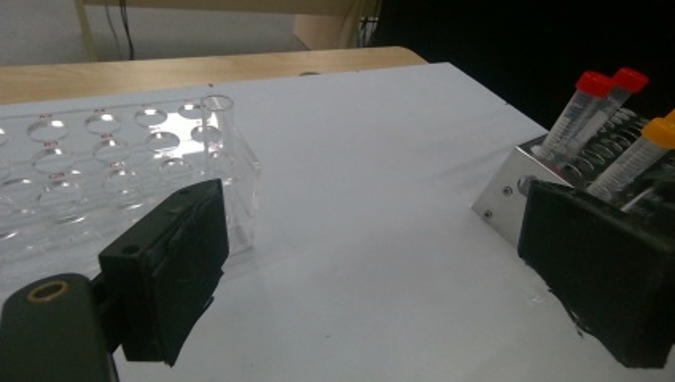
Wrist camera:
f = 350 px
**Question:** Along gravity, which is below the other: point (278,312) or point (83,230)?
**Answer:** point (278,312)

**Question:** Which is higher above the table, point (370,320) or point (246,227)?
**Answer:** point (246,227)

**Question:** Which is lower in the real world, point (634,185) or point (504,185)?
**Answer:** point (504,185)

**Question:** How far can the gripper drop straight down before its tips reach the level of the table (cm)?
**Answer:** about 12.1 centimetres

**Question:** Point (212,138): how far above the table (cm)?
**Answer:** about 7.2 centimetres

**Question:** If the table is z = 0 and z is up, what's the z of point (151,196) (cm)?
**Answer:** about 6.6 centimetres

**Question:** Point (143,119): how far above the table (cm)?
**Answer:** about 7.0 centimetres

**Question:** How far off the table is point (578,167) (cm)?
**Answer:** about 7.1 centimetres

